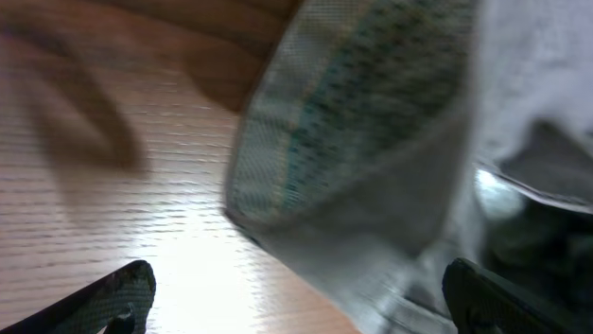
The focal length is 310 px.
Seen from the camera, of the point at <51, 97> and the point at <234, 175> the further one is the point at <234, 175>.
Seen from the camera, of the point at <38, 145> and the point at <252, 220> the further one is the point at <252, 220>.
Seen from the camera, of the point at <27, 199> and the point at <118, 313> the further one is the point at <27, 199>.
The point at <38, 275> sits 4.7 inches from the camera.
